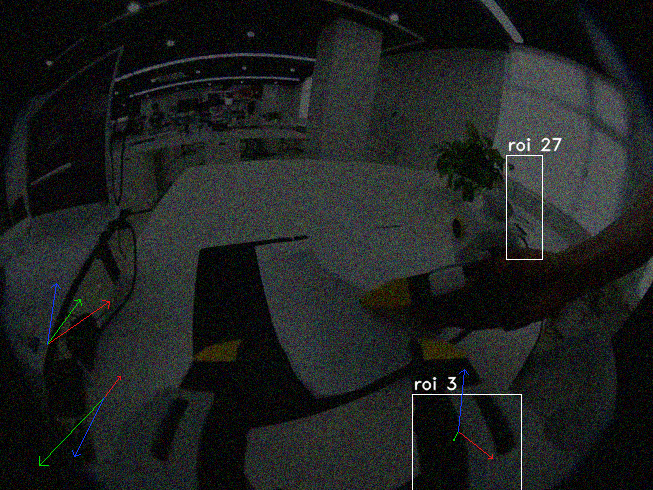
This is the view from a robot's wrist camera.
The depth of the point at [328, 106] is 240.8 centimetres.
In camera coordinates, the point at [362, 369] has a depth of 21.5 centimetres.
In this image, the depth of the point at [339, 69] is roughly 211.5 centimetres.
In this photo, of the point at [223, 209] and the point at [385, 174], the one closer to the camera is the point at [223, 209].
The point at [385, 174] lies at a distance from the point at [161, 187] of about 318.7 centimetres.
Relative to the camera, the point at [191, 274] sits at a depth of 30.6 centimetres.
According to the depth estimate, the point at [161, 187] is 244.3 centimetres from the camera.
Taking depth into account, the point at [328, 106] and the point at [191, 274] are 281.5 centimetres apart.
